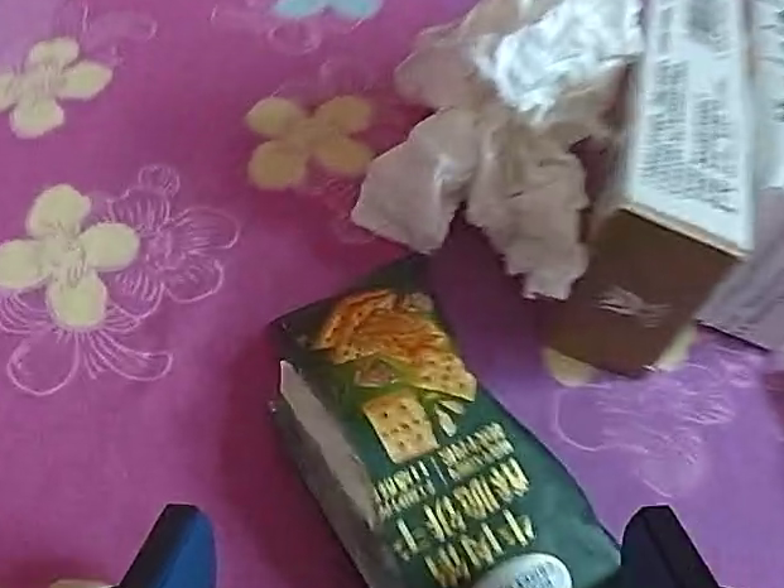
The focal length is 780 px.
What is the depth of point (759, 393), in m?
0.18
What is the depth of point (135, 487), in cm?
14.4
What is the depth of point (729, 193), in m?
0.14
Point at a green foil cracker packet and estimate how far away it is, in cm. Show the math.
Location: (432, 480)
Edge pixels: (334, 535), (525, 427)
Size in pixels = √((525 − 334)² + (535 − 427)²) = 219 px
Actual size ≈ 4.1 cm
Distance from the camera = focal length × actual size ÷ size in pixels = 780 × 4.1 ÷ 219 = 14.6 cm
